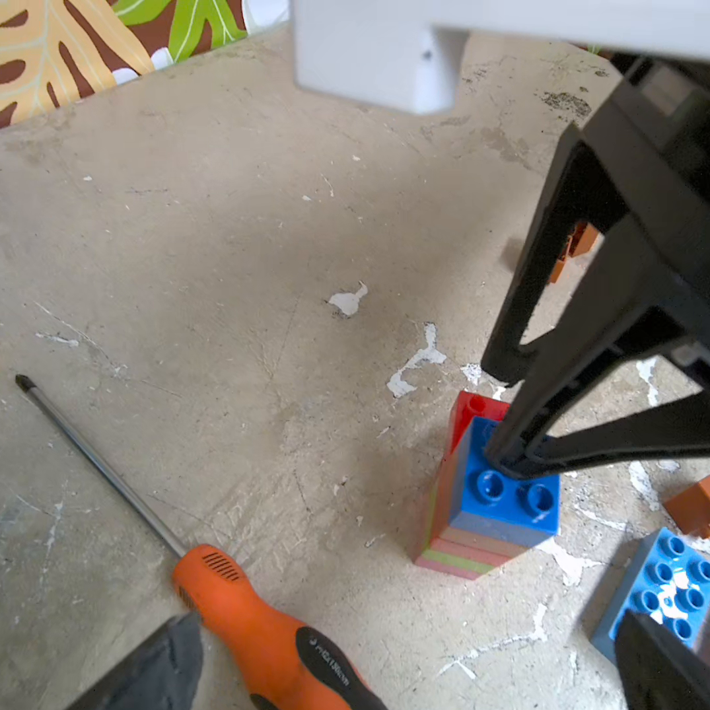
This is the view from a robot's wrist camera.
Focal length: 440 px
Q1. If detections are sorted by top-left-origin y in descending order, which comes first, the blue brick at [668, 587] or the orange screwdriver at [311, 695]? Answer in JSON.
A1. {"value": "the orange screwdriver"}

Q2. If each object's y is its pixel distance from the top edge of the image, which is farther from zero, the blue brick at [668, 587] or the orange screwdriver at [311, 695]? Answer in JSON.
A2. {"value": "the orange screwdriver"}

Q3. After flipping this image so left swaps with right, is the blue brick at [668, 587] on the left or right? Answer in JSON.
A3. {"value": "left"}

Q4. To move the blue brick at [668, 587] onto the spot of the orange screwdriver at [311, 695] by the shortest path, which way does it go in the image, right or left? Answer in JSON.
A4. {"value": "left"}

